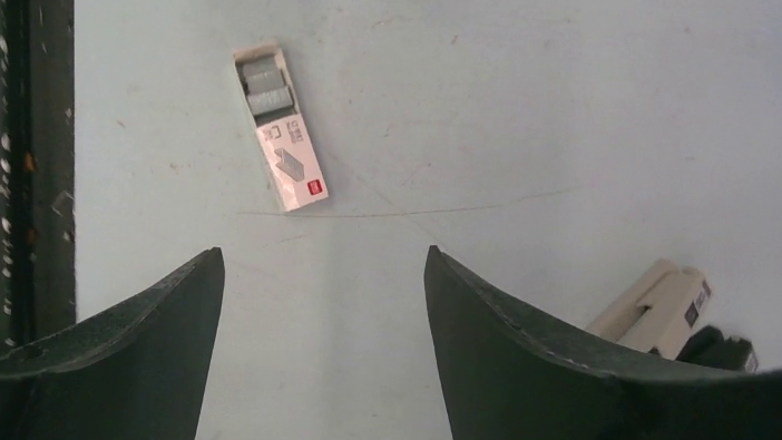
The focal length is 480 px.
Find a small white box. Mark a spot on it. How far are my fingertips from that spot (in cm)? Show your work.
Where the fingertips would meet: pixel (323, 260), depth ≈ 14.9 cm
Small white box: pixel (295, 167), depth ≈ 29.0 cm
Forward = object depth - fingertip depth = 29.0 - 14.9 = 14.1 cm
Right of the fingertips ≈ -1.8 cm
Down from the fingertips ≈ -4.0 cm
Distance = sqrt(forward^2 + right^2 + down^2) = sqrt(14.1^2 + (-1.8)^2 + (-4.0)^2) = 14.8 cm
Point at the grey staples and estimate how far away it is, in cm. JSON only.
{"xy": [262, 88], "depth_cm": 29.7}
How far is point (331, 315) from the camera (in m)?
0.323
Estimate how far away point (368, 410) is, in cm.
33.3
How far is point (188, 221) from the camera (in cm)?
29.6
